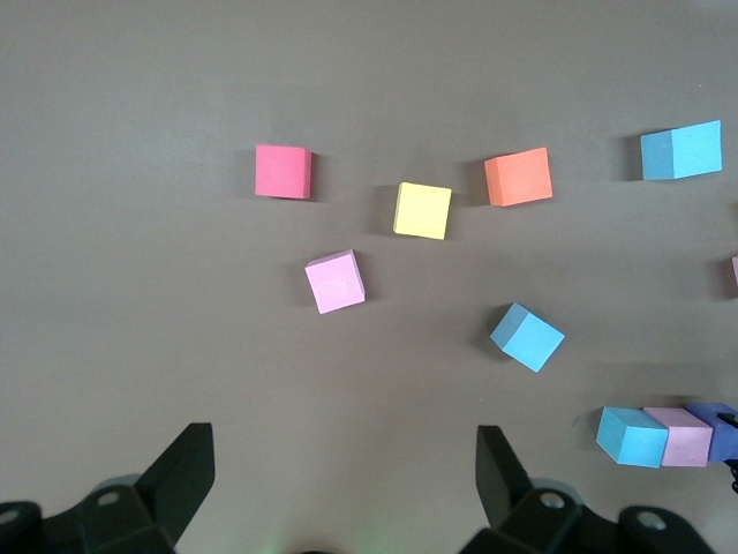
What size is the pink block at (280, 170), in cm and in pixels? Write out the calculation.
True span ≈ 6.5 cm
Edge pixels: (257, 170), (311, 172)
Span in pixels = √((311 - 257)² + (172 - 170)²) = 54 px
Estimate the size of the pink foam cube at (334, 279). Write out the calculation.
True span ≈ 6.7 cm
Edge pixels: (328, 257), (343, 308)
Span in pixels = √((343 - 328)² + (308 - 257)²) = 53 px
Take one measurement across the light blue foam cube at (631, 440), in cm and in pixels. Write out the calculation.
True span ≈ 8.2 cm
Edge pixels: (626, 464), (638, 409)
Span in pixels = √((638 - 626)² + (464 - 409)²) = 56 px
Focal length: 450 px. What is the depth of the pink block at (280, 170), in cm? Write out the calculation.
Depth = focal length · true span / span in pixels = 450 · 6.5 / 54 = 54.2 cm
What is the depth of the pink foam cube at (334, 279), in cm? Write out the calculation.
Depth = focal length · true span / span in pixels = 450 · 6.7 / 53 = 56.9 cm
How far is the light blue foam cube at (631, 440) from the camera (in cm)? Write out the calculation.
Depth = focal length · true span / span in pixels = 450 · 8.2 / 56 = 65.9 cm
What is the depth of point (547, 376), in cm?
65.8
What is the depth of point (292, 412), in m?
0.661
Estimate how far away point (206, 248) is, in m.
0.613
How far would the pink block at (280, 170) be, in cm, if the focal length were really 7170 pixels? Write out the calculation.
Depth = focal length · true span / span in pixels = 7170 · 6.5 / 54 = 863.1 cm
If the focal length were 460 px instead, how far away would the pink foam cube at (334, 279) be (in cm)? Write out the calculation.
Depth = focal length · true span / span in pixels = 460 · 6.7 / 53 = 58.2 cm
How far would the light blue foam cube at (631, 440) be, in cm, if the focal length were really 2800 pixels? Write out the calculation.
Depth = focal length · true span / span in pixels = 2800 · 8.2 / 56 = 410.0 cm
